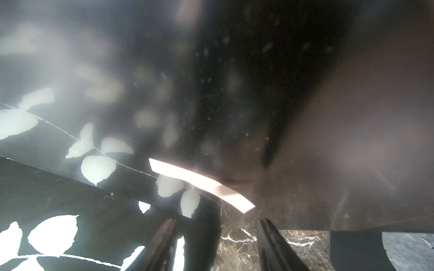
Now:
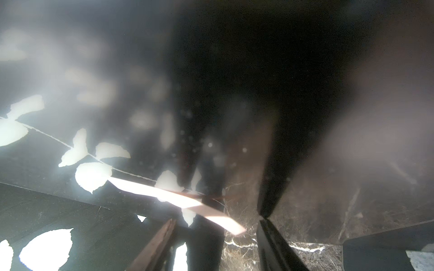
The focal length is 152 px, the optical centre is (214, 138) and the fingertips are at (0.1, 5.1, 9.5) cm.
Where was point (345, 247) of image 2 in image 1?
[331, 241]
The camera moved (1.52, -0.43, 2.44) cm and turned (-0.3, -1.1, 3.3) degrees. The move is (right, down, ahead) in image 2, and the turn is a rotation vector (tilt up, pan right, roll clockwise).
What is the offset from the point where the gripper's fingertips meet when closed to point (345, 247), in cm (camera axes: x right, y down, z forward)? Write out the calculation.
Same point in image 1: (331, 241)
Lens distortion: small
Corrected for the turn = (331, 241) rotated by (0.3, 1.1, -3.3) degrees = (341, 234)
Shift in y = 234 − 247 = -13 px
Pixels from centre = 234 − 138 = 96 px
Depth = (focal length × move down − pixels from centre × move ahead) ÷ shift = (152 × (-0.43) − 96 × 2.44) ÷ (-13) = (-65.36 − 234.24) ÷ (-13) = -299.6 ÷ (-13) = 23.0 cm
Right of the camera ≈ 19.8 cm
Down from the camera ≈ 15.5 cm
Offset = (right, down, depth) − fingertips = (19.8, 15.5, 23.0) − (0.1, 5.1, 9.5) = (19.7, 10.4, 13.5) cm
Between the fingers? no
